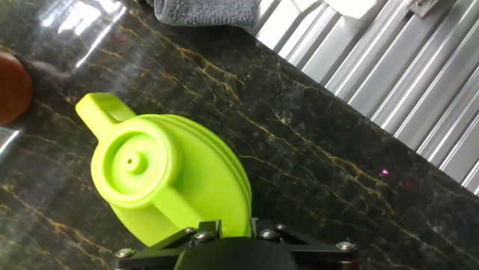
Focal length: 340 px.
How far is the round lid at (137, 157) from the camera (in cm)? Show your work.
True size ≈ 7.9 cm
Opposite edges: (102, 195), (164, 131)
Size in pixels = sqrt((164 - 102)^2 + (195 - 131)^2) = 89 px
Distance = focal length * true size / size in pixels = 340 * 7.9 / 89 = 30.2 cm
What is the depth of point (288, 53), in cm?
47.1
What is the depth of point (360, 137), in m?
0.471
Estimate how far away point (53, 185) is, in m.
0.464
